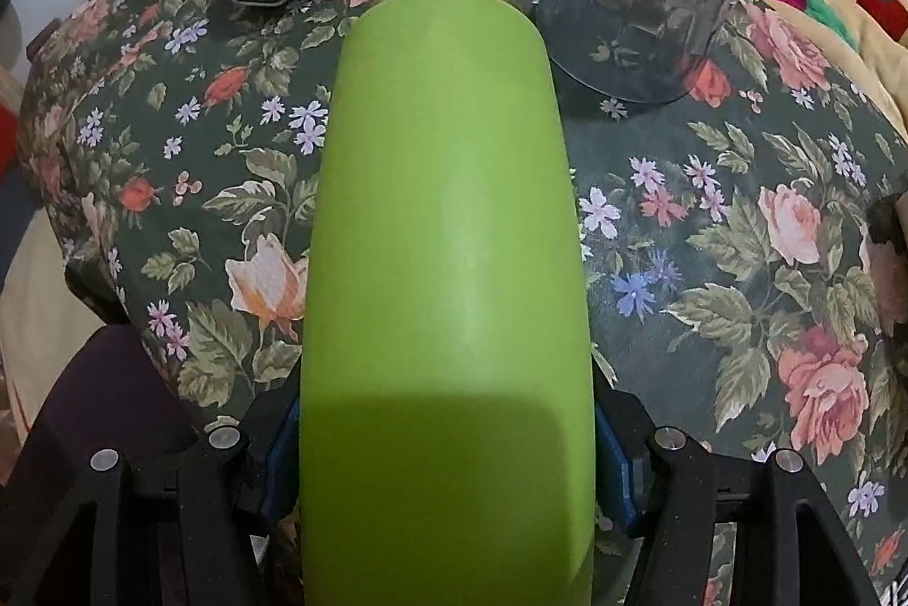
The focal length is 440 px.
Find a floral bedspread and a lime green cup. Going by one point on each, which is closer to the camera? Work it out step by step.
Floral bedspread: pixel (741, 245), depth ≈ 12.5 cm
Lime green cup: pixel (448, 422), depth ≈ 6.5 cm
Depths: 6.5 < 12.5
Closer to the camera: lime green cup
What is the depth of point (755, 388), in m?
0.11
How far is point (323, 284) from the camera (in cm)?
8.2
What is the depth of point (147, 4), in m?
0.26
